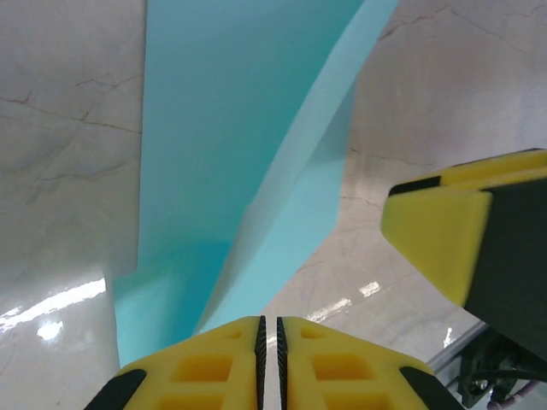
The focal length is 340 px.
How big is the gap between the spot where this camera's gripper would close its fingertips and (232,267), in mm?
55

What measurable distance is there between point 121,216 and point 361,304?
0.483ft

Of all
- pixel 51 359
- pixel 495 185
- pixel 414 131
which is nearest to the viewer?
pixel 495 185

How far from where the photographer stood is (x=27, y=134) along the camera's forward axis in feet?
0.314

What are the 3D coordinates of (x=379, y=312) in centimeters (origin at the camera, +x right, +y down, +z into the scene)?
(7.0, 6.7, 21.2)

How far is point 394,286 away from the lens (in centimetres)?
21.3

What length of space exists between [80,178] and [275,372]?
0.443 ft

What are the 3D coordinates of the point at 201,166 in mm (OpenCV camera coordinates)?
(-25, -15, 126)

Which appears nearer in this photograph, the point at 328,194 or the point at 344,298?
the point at 328,194

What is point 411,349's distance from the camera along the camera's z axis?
24.7 centimetres

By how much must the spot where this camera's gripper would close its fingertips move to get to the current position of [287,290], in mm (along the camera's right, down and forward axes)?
(9, 6, 72)

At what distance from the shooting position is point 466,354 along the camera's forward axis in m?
0.299

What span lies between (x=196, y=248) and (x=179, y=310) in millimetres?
27

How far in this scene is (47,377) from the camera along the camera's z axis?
11.5 centimetres

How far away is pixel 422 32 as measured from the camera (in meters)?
0.169

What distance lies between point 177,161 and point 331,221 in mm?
84

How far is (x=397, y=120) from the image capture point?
17.6 cm

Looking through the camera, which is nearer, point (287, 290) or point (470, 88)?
point (287, 290)

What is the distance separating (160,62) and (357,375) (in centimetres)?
10.6

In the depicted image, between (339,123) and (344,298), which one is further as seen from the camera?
(344,298)

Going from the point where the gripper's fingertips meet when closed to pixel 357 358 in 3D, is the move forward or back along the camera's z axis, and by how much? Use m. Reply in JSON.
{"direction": "back", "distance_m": 0.024}

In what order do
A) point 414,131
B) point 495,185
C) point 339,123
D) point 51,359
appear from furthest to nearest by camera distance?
1. point 414,131
2. point 339,123
3. point 51,359
4. point 495,185

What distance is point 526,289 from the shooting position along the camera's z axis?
8.9 centimetres

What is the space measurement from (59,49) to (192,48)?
0.130 ft

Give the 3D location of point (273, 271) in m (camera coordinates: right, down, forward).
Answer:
(0.002, 0.030, 0.157)

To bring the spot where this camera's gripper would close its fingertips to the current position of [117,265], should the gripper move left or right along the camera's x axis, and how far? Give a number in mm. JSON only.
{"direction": "left", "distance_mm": 54}

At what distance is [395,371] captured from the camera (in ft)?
0.200
